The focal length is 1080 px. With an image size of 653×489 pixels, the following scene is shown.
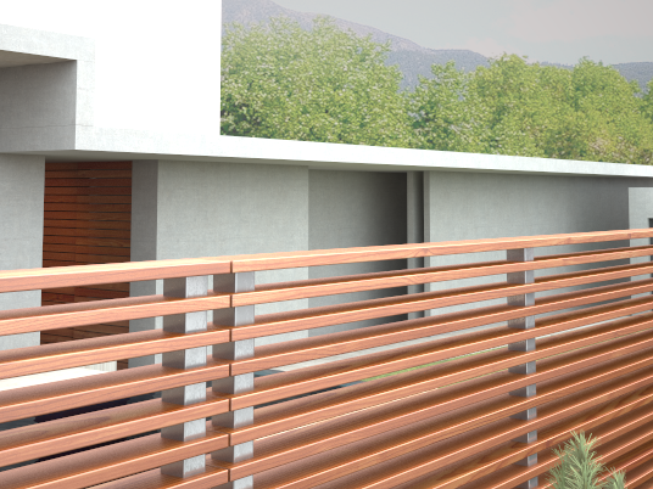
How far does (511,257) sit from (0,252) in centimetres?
884

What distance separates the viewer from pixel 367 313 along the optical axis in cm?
327

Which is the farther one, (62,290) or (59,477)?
(62,290)

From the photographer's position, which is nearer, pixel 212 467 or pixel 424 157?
pixel 212 467

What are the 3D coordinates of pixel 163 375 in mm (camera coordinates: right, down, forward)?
(-384, 304, 2593)

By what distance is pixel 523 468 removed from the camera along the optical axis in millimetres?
4240

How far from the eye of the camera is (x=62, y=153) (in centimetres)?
1203

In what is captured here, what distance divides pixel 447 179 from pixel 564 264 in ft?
52.0

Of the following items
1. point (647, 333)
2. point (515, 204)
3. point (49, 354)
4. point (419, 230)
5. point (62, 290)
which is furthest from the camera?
point (515, 204)

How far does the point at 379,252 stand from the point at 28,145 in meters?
8.66

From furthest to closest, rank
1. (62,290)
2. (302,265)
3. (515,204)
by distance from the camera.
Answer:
1. (515,204)
2. (62,290)
3. (302,265)

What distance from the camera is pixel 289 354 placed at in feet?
9.73

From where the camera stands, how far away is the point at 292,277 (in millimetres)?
16391

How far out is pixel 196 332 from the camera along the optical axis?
270 cm

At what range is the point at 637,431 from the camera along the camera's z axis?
5327 mm

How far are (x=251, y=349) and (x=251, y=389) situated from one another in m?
0.10

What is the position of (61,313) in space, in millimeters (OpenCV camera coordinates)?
(-564, 144, 2319)

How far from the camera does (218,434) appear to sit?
277cm

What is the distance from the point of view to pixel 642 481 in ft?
17.0

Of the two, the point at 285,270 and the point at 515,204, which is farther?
the point at 515,204

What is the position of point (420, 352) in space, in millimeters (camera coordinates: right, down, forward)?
(306, 345, 3612)

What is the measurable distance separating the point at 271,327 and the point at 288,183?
1337 cm

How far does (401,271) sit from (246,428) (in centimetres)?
98
